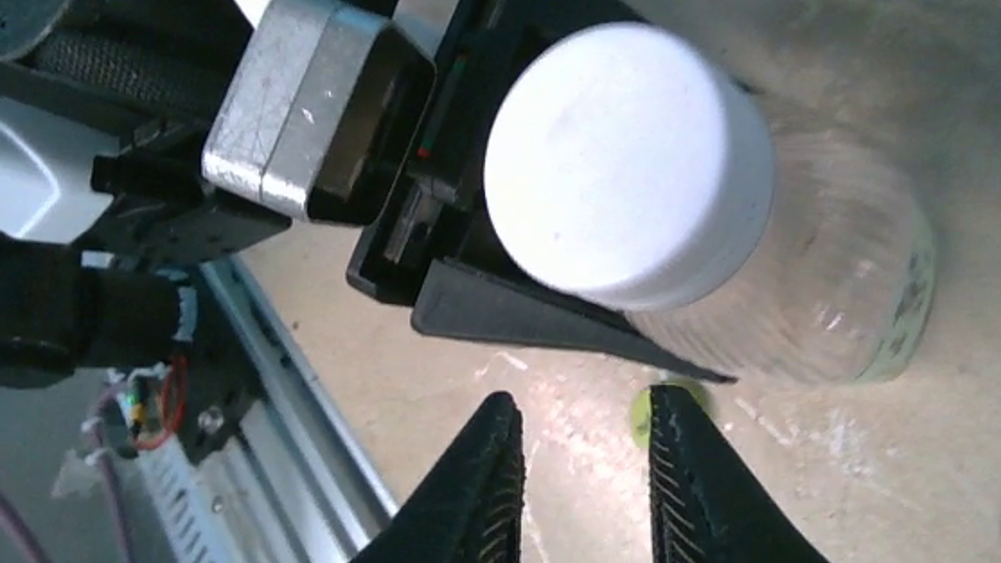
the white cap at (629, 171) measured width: 4 cm.
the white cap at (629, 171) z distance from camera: 10 cm.
